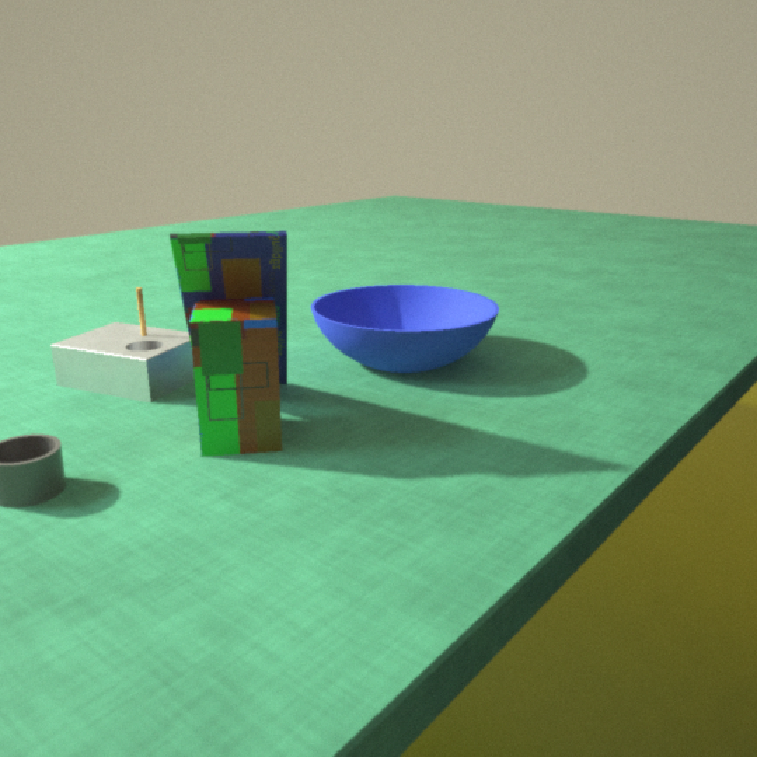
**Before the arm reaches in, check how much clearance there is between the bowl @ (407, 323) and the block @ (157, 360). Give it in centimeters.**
9.0

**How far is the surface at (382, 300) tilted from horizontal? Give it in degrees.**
64

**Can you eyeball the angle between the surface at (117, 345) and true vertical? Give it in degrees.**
90

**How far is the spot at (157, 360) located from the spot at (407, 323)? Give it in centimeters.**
24.5

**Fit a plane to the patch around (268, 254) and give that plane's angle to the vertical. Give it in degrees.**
38

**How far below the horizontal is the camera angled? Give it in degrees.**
20

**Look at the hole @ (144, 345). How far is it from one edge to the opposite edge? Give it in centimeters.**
2.9

